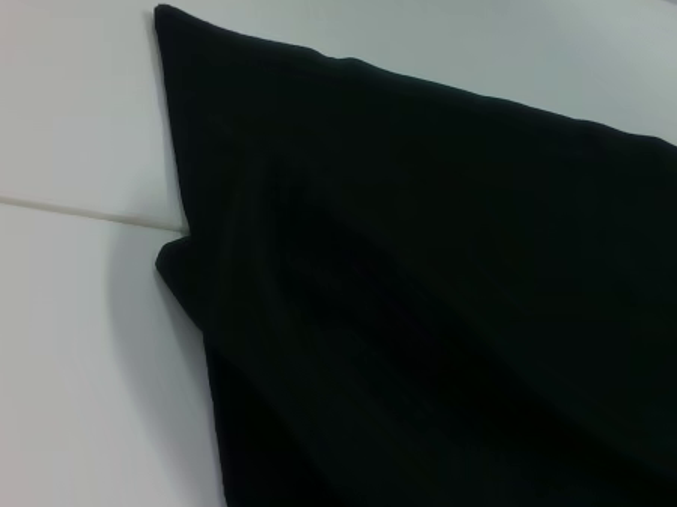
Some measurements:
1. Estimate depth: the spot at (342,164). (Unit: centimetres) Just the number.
41.6
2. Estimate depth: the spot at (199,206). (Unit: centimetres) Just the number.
35.0
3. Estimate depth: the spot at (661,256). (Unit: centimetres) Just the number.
47.2
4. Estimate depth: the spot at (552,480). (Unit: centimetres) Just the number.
30.3
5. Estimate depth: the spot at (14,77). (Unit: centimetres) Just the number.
37.6
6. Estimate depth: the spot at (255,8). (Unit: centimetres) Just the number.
54.1
